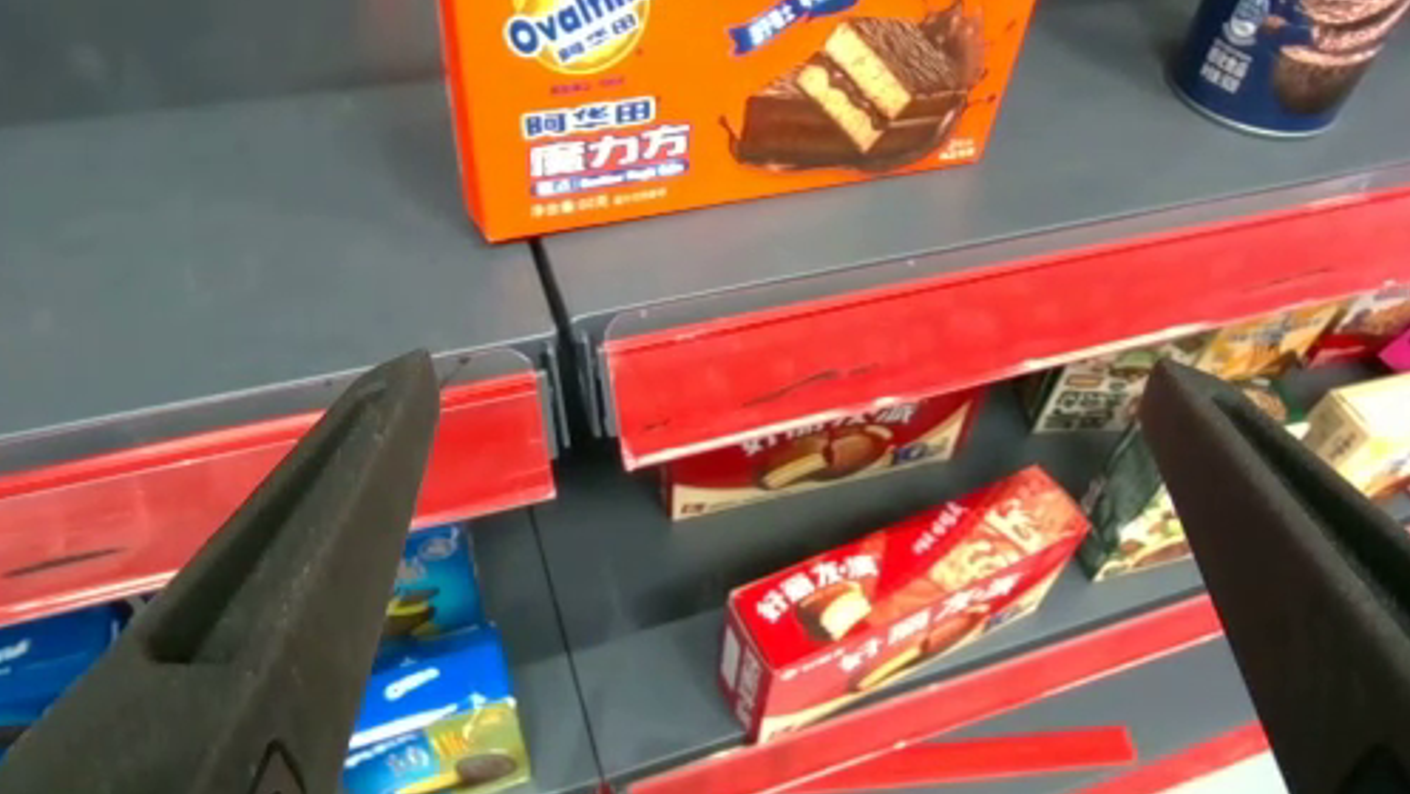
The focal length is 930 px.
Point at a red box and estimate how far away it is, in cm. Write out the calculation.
Position in the image: (878, 608)
Opposite edges: (721, 677), (1086, 526)
Size in pixels = sqrt((1086 - 721)^2 + (677 - 526)^2) = 395 px
Actual size ≈ 24.5 cm
Depth = focal length * actual size / size in pixels = 930 * 24.5 / 395 = 57.7 cm
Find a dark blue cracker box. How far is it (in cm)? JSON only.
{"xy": [435, 755], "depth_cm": 49.2}
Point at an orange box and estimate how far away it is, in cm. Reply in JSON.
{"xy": [713, 55], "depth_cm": 25.2}
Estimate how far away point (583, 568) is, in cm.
66.5
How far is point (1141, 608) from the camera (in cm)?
67.0
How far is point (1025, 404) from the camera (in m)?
0.778
